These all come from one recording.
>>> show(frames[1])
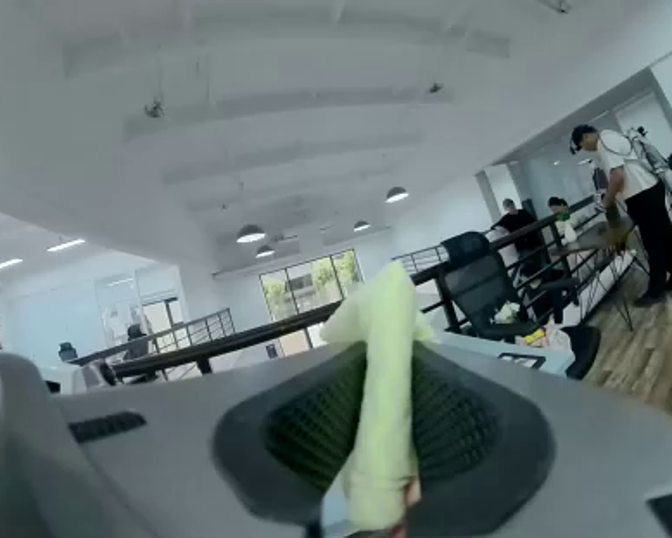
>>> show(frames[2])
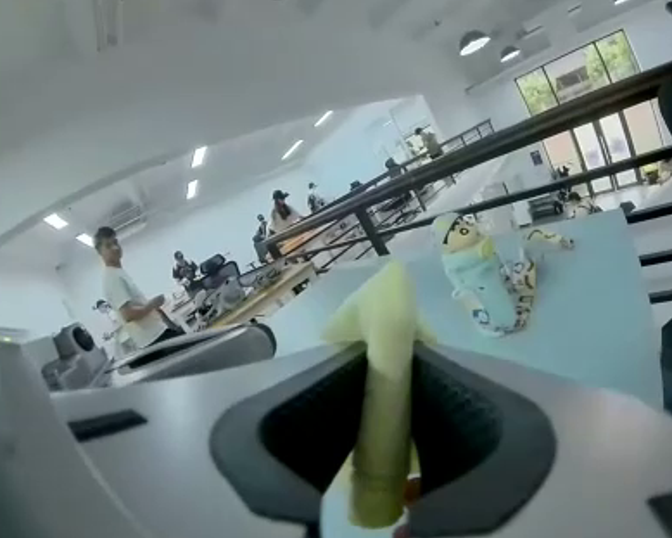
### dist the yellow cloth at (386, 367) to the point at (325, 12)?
~4.47 m

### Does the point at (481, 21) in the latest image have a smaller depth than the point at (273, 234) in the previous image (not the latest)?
Yes

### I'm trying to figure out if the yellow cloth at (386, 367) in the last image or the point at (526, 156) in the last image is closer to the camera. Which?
The yellow cloth at (386, 367) in the last image

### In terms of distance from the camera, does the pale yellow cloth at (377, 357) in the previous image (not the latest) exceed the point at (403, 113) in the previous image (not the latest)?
No

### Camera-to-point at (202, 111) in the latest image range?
~2.29 m

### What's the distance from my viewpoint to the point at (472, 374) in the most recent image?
~0.07 m

